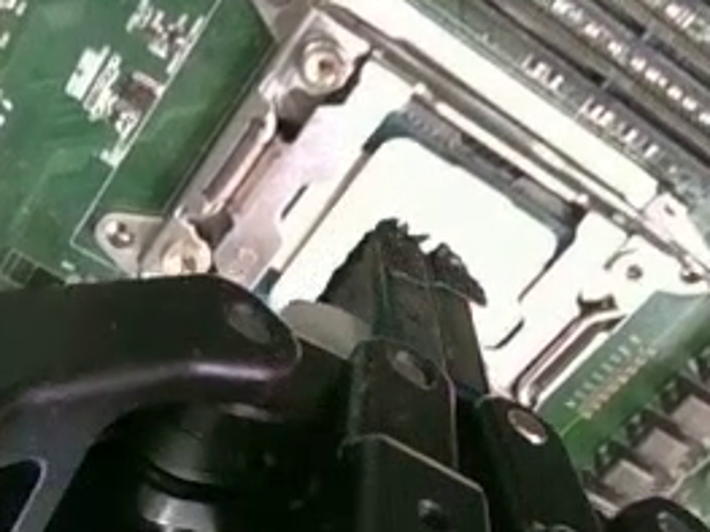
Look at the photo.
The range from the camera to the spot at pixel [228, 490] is 109 mm.
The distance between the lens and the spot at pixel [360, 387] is 112 mm.
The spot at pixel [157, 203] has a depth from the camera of 201 mm.
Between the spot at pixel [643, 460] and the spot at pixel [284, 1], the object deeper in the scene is the spot at pixel [643, 460].
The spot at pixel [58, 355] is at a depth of 91 mm.
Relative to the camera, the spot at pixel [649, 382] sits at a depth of 220 mm.
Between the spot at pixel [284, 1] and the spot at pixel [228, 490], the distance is 99 mm.
